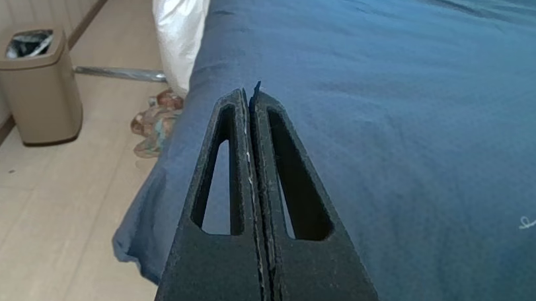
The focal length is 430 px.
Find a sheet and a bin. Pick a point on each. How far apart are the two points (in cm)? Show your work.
Sheet: pixel (421, 28), depth: about 54.2 cm
Bin: pixel (37, 76), depth: about 105.5 cm
Difference in the image plane: about 69.7 cm
Depth difference = 105.5 - 54.2 = 51.3 cm
Distance = sqrt(difference in the image plane^2 + depth difference^2) = sqrt(69.7^2 + 51.3^2) = 86.5 cm
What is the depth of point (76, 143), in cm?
119.7
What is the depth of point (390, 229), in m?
0.378
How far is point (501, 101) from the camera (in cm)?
43.3
